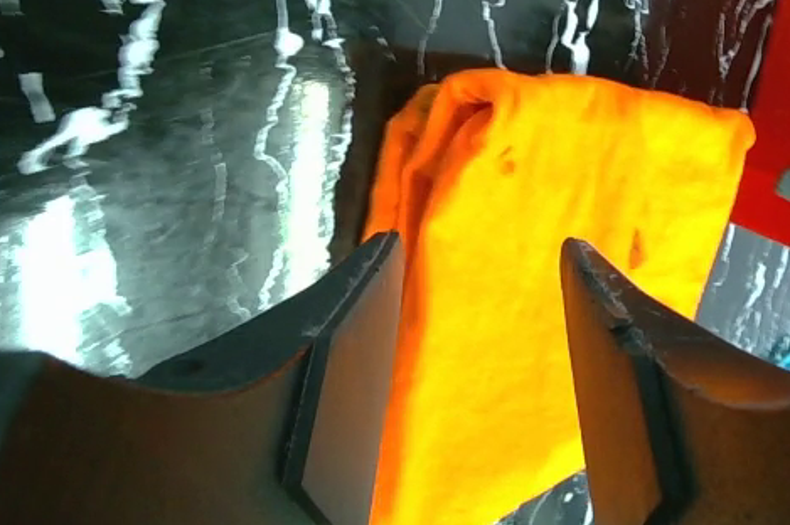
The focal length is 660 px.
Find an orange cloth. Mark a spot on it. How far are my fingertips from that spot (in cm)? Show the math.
Where the fingertips would meet: pixel (481, 253), depth ≈ 14.9 cm
Orange cloth: pixel (504, 165), depth ≈ 22.1 cm
Forward = object depth − fingertip depth = 22.1 − 14.9 = 7.2 cm
Right of the fingertips ≈ 0.7 cm
Down from the fingertips ≈ -2.0 cm
Distance = √(forward² + right² + down²) = √(7.2² + 0.7² + (-2.0)²) = 7.5 cm
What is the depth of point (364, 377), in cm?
10.6
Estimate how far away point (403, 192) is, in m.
0.213
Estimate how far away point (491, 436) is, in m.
0.260
